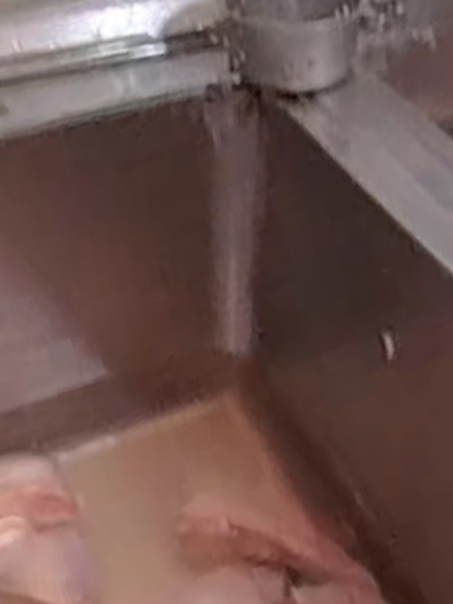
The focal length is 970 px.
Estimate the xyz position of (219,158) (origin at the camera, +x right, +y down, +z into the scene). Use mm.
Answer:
(-4, -79, 556)

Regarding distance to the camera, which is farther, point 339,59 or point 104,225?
point 104,225

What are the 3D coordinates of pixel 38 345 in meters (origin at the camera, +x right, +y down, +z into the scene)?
(-0.114, 0.027, 0.597)

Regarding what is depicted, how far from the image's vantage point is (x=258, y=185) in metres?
0.56

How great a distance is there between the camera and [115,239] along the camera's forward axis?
1.954 feet

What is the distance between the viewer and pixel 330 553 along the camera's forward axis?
0.55 metres

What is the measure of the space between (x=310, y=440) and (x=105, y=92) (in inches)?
9.10

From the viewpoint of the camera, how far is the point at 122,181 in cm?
57.3

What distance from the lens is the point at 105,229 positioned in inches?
23.28

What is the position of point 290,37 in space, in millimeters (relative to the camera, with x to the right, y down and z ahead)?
(33, -133, 510)

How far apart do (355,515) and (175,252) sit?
0.19 metres

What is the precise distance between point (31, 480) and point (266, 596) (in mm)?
158

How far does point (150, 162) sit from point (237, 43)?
8.5 cm

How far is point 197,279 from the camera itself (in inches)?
23.87

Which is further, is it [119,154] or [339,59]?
[119,154]

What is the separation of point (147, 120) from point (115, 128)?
0.062 ft

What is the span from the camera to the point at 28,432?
609mm

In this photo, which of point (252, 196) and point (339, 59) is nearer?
point (339, 59)

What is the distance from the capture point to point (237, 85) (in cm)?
52.9

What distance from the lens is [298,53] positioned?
510 mm

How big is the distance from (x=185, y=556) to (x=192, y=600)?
2.8 cm
